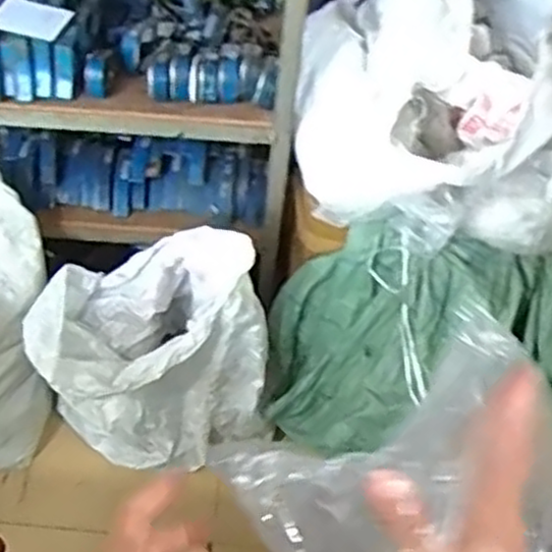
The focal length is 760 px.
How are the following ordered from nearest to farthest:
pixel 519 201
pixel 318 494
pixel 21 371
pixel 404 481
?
1. pixel 404 481
2. pixel 318 494
3. pixel 519 201
4. pixel 21 371

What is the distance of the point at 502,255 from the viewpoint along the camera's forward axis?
149.5cm

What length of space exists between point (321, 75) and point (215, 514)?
93.0 centimetres

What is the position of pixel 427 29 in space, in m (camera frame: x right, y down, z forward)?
(0.286, -0.467, 1.557)

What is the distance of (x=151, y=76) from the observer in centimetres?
148.5

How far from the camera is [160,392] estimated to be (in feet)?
5.32

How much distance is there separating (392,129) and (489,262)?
30.0 centimetres

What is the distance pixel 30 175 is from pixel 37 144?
0.234ft

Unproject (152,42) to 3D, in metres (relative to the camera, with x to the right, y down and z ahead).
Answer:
(-0.253, -0.466, 1.591)

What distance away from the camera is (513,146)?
1.36 m

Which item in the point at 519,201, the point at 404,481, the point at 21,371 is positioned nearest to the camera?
the point at 404,481

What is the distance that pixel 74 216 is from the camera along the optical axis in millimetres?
1699

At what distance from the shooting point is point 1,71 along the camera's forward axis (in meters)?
1.43

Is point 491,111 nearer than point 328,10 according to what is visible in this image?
Yes

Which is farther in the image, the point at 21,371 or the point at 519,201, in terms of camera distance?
the point at 21,371

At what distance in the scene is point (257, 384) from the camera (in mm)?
1561

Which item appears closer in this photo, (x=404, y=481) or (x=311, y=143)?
(x=404, y=481)

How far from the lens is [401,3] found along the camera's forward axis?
158.4 cm

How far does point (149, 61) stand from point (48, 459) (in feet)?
2.91

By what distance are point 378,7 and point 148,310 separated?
0.76 meters

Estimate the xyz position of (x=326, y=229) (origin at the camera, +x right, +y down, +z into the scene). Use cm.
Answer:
(9.7, -8.7, 153.3)

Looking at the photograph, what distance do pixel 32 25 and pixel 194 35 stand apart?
1.105ft

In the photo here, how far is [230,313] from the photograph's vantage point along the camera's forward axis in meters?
1.40
